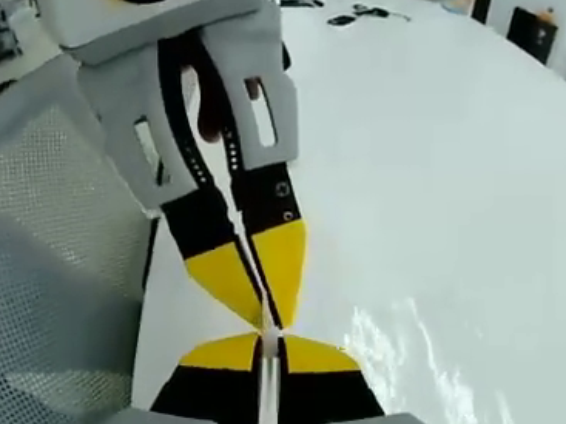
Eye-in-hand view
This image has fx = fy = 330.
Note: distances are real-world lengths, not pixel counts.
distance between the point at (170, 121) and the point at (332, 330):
182 mm.
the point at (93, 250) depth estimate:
222 mm.
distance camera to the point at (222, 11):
101 mm.
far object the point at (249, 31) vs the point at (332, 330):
The point at (332, 330).
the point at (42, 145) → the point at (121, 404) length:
200 mm.
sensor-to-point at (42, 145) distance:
197 mm.
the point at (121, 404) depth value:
180 mm.
